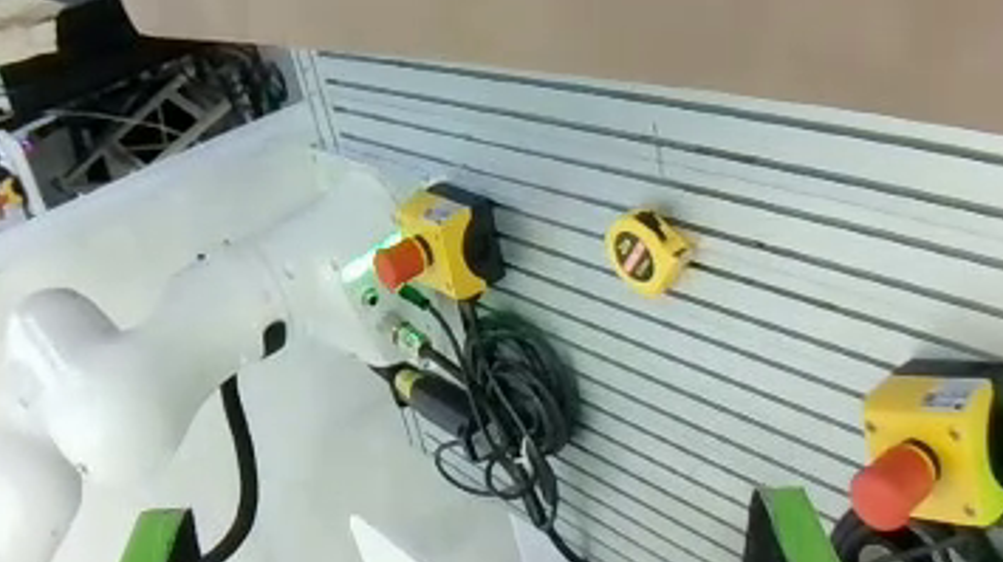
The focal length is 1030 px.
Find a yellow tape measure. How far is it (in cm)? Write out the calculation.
Pixel: (648, 252)
Edge pixels: (612, 223), (677, 277)
Size in the image = √((677 - 612)² + (277 - 223)²) = 85 px
True size ≈ 6.1 cm
Depth = focal length × true size / size in the image = 1030 × 6.1 / 85 = 73.9 cm
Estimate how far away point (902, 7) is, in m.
0.34
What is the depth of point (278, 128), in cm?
225.6
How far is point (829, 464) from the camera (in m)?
0.68
